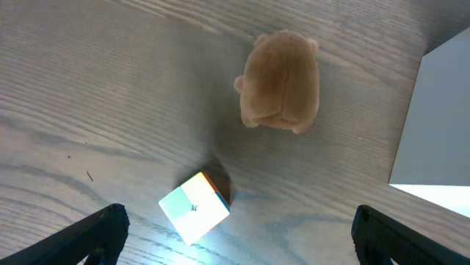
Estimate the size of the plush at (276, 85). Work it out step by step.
True size ~ 9.7 cm
Edge pixels: (276, 32), (276, 127)
Size in pixels = 127 - 32 = 95 px
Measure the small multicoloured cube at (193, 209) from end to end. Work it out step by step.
True size ~ 5.1 cm
Edge pixels: (173, 224), (218, 191)
Size in pixels = sqrt((218 - 173)**2 + (224 - 191)**2) = 56 px
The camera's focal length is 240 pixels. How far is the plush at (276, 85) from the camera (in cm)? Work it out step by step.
Distance = focal length * true size / size in pixels = 240 * 9.7 / 95 = 24.5 cm
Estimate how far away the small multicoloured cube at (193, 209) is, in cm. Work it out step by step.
Distance = focal length * true size / size in pixels = 240 * 5.1 / 56 = 21.9 cm
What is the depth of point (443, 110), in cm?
23.4
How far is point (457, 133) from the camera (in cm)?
21.2
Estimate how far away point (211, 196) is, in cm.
22.6
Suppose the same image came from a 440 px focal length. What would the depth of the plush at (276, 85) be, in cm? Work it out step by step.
Distance = focal length * true size / size in pixels = 440 * 9.7 / 95 = 44.9 cm
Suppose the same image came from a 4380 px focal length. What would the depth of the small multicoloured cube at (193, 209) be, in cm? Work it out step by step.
Distance = focal length * true size / size in pixels = 4380 * 5.1 / 56 = 398.9 cm
